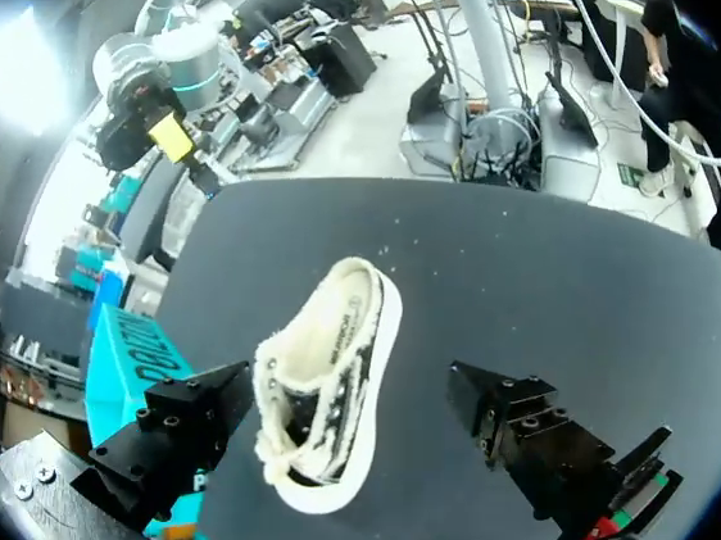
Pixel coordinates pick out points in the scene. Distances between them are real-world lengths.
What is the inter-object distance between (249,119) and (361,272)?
226.5cm

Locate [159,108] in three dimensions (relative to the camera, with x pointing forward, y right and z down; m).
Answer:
(0.145, -0.161, -0.133)

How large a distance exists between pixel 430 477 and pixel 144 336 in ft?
1.73

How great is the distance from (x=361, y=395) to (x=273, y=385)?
73 millimetres

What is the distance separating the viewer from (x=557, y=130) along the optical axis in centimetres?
68.5

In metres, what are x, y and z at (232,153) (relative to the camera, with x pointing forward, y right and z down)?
(2.475, -1.347, -1.254)

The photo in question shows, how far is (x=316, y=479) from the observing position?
17.6 centimetres

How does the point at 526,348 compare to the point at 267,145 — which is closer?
the point at 526,348

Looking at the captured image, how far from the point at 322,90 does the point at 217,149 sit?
5.109ft

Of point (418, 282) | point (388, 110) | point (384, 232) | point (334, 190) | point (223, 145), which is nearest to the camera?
point (418, 282)

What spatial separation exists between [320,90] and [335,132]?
1.431ft

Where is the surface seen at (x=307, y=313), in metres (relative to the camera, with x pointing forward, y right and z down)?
(0.243, -0.048, 0.040)

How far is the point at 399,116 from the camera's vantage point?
1.52 metres

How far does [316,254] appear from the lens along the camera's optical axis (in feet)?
1.16

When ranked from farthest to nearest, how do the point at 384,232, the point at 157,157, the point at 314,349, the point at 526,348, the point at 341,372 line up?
the point at 157,157, the point at 384,232, the point at 314,349, the point at 526,348, the point at 341,372

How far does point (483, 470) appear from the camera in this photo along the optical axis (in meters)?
0.17

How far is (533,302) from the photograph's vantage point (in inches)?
8.35

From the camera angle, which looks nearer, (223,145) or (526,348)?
(526,348)

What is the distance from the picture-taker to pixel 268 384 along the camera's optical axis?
0.20m

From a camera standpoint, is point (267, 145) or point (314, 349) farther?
point (267, 145)

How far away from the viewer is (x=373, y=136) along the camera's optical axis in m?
1.54

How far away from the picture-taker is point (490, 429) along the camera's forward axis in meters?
0.07

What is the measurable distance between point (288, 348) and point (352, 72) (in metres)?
2.20
